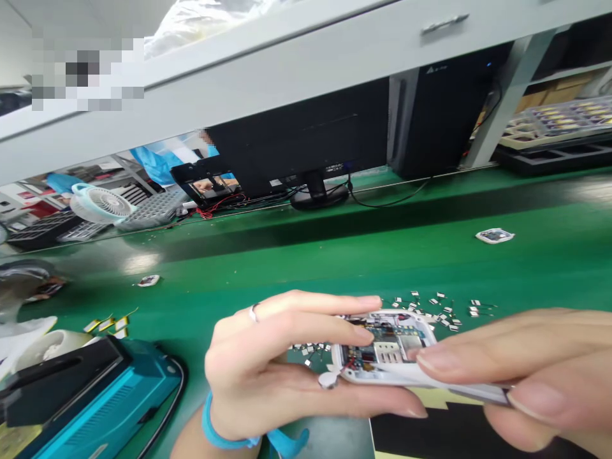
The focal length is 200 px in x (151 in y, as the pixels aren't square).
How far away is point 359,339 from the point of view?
8.4cm

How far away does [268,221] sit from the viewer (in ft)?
2.098

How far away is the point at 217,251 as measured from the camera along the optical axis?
0.603 meters

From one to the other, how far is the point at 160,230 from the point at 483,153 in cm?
110.7

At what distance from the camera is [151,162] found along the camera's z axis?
1.118 m

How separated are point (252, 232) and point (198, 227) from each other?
0.762 feet

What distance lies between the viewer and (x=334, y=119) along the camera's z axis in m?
0.501

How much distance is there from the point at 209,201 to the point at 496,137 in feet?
2.931

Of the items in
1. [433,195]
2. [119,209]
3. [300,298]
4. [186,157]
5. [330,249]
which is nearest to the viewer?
[300,298]

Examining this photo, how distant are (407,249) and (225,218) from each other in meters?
0.591

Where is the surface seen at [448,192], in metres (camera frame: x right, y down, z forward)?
(0.373, -0.127, 0.560)

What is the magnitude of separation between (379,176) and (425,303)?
52.8 cm

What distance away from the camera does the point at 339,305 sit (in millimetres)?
98

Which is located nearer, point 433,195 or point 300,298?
point 300,298

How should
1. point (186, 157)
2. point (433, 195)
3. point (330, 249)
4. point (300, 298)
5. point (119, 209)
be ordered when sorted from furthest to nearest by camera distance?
point (186, 157) > point (119, 209) > point (433, 195) > point (330, 249) > point (300, 298)

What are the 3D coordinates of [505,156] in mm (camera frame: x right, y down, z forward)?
(553, -268, 609)

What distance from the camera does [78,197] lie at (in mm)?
698

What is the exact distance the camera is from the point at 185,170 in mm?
632

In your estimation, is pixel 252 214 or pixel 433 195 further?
pixel 252 214

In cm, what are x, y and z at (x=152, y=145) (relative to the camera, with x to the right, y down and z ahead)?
(-89.5, -64.5, 109.3)

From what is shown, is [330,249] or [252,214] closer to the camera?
[330,249]

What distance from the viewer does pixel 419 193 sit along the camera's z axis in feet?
1.906

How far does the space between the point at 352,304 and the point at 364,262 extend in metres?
0.333
